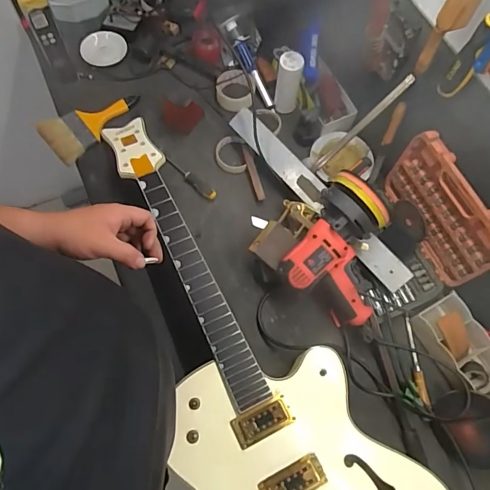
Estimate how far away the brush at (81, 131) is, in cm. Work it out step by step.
Opposite edges: (65, 165), (138, 96)
Actual size across the view ≈ 21.8 cm
Apparent size = √((138 − 65)² + (165 − 96)²) = 100 px
Focal length ≈ 420 px
Depth = focal length × actual size ÷ apparent size = 420 × 21.8 ÷ 100 = 91.6 cm
